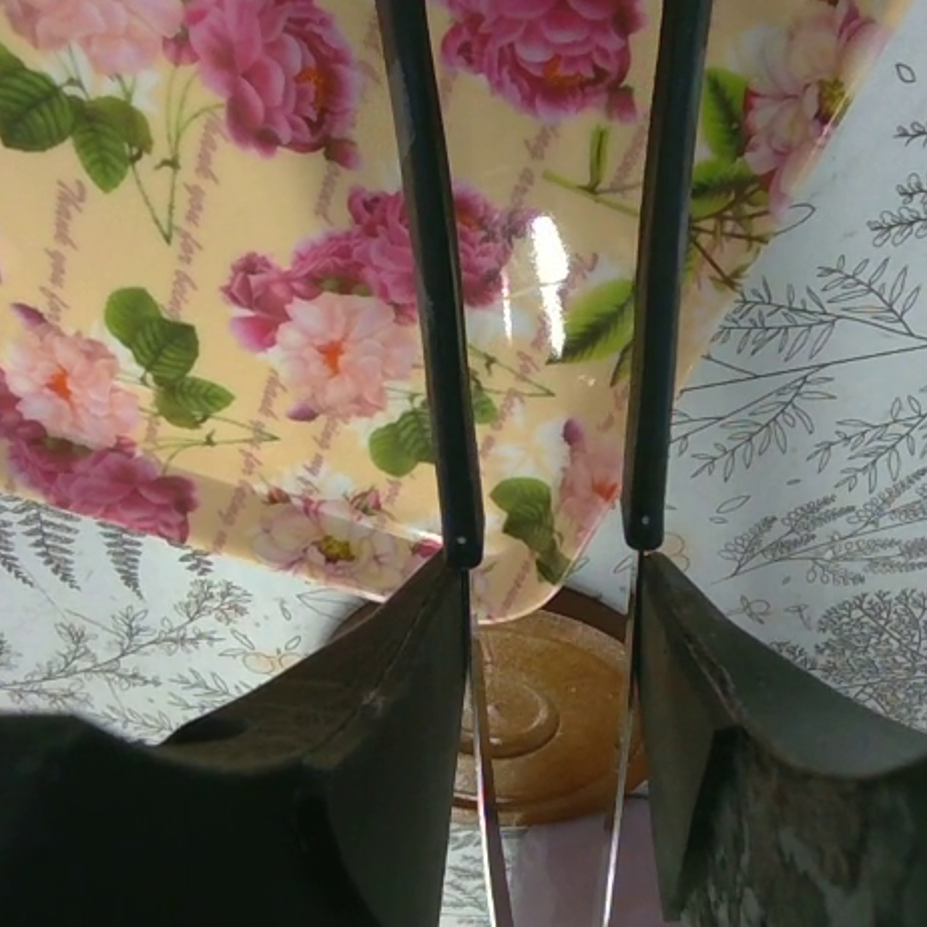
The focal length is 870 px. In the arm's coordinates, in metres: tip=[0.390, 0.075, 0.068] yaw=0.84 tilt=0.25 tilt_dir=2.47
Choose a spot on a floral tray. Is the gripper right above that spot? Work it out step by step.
Floral tray: pixel (55, 253)
Going straight down, the gripper lands at: (557, 380)
Gap right in the picture: about -0.104 m
Gap up in the picture: about 0.032 m
Picture right, in the arm's axes = (cos(yaw), sin(yaw)) = (cos(0.84), sin(0.84)) = (0.667, 0.745)
Picture up, in the arm's axes = (-sin(yaw), cos(yaw)) = (-0.745, 0.667)
Move = gap right * picture right + gap up * picture up = -0.104 * (0.667, 0.745) + 0.032 * (-0.745, 0.667) = (-0.093, -0.056) m
New position = tip + move = (0.390, 0.075) + (-0.093, -0.056) = (0.297, 0.019) m
Distance to move = sqrt((-0.093)^2 + (-0.056)^2) = 0.109 m
Lined up (within 0.02 m)? 0.109 >= 0.02, so no
